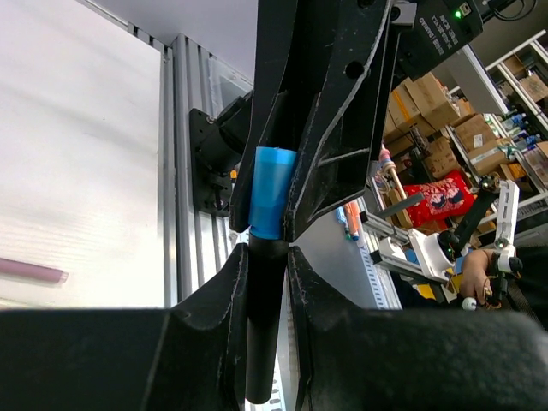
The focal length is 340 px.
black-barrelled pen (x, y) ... <261, 342>
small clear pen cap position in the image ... can't see any small clear pen cap
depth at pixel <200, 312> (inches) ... 2.9
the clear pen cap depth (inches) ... not in view
